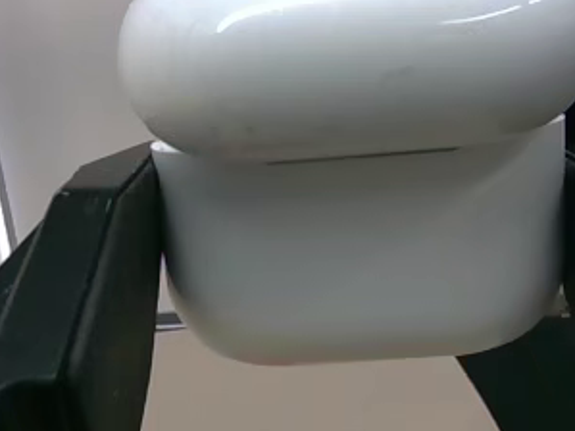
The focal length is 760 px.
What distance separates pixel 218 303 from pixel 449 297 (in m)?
0.028

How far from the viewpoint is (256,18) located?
74mm

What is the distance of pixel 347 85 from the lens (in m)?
0.074

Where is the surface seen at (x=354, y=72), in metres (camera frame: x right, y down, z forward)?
(0.007, -0.014, 0.073)

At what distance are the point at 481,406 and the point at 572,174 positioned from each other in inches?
16.12

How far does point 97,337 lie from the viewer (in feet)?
0.219

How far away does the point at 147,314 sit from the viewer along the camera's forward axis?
0.299ft

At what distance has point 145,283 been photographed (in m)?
0.090

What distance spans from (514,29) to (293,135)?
0.080 feet

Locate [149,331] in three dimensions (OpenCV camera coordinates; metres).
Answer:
(-0.017, 0.014, 0.093)

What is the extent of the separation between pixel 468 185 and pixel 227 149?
28mm

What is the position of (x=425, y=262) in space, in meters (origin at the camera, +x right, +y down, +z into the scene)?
(0.016, 0.005, 0.091)

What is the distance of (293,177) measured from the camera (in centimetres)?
8.9

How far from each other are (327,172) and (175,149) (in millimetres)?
18

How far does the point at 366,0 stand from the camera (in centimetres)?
7.4

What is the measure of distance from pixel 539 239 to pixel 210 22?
0.153 ft

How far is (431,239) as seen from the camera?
0.295 feet

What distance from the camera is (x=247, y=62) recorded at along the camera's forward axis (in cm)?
7.4
